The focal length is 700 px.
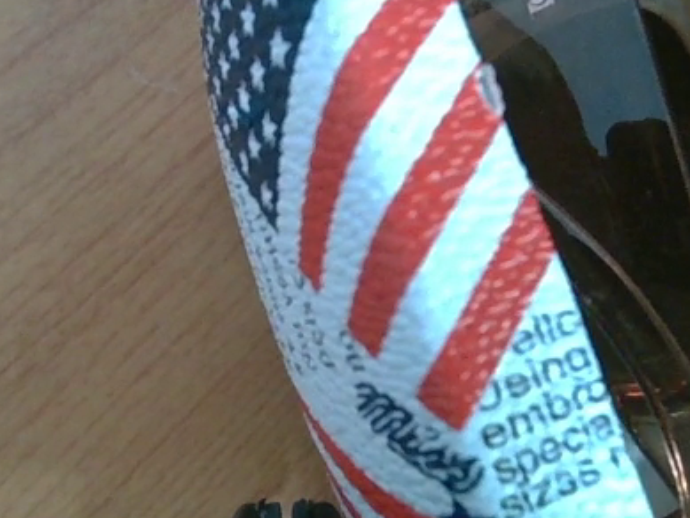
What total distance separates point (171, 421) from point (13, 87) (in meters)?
0.053

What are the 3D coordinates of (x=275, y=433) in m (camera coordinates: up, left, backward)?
(-0.027, 0.011, -0.105)

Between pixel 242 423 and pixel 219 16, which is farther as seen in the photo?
pixel 242 423

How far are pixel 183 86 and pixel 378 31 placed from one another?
0.058 m

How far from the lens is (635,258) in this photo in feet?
0.369

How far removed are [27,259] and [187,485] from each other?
0.133 ft

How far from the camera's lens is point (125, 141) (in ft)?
0.326

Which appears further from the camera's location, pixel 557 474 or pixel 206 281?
pixel 206 281

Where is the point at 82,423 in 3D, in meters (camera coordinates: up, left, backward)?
(-0.024, 0.038, -0.097)

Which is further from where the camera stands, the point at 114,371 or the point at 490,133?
the point at 114,371

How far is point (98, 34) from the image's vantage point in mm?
98

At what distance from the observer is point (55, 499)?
0.095 m

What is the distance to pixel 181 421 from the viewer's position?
101 mm

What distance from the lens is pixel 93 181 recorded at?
0.321 feet

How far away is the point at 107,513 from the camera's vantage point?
0.097 m

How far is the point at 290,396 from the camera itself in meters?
0.105

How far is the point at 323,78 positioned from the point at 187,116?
5.5 centimetres

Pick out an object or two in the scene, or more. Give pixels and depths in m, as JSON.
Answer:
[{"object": "case", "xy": [426, 219], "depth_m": 0.050}, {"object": "sunglasses", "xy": [603, 183], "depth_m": 0.112}]
